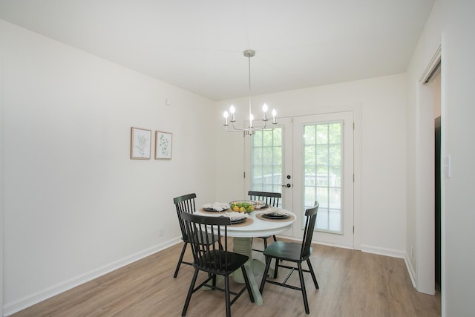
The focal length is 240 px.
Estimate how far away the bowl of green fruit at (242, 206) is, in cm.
262.1
